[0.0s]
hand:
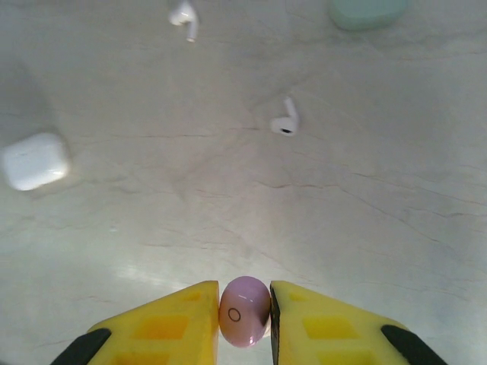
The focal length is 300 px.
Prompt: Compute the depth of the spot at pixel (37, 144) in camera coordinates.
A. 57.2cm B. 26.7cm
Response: B. 26.7cm

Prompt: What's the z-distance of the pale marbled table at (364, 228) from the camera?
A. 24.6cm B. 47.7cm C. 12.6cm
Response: A. 24.6cm

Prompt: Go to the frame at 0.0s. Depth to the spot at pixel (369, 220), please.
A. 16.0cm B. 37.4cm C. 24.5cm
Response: C. 24.5cm

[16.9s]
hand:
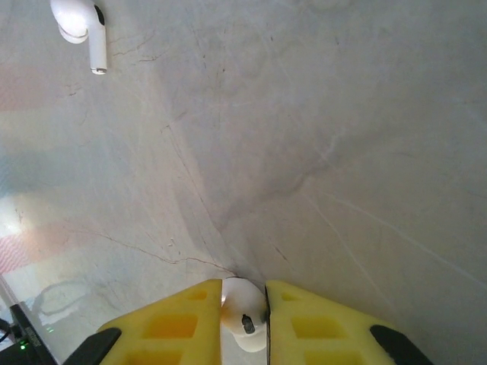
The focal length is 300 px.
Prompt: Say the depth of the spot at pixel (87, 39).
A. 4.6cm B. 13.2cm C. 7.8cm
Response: B. 13.2cm

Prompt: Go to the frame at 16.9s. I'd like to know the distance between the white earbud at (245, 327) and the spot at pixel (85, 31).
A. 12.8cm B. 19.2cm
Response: A. 12.8cm

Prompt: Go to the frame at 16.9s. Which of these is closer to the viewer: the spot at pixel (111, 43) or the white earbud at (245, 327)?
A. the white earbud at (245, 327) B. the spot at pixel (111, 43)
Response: A. the white earbud at (245, 327)

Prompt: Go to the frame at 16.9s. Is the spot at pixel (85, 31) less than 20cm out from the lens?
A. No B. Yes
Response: B. Yes

